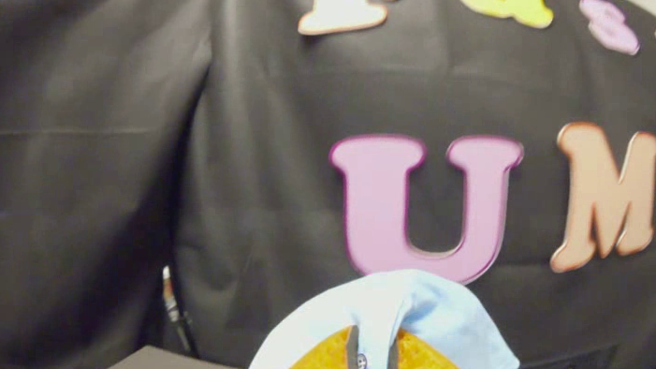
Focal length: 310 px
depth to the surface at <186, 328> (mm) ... 508
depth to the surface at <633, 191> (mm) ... 406
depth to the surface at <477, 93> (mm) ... 479
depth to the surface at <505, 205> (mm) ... 462
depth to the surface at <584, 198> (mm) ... 428
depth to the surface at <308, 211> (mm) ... 518
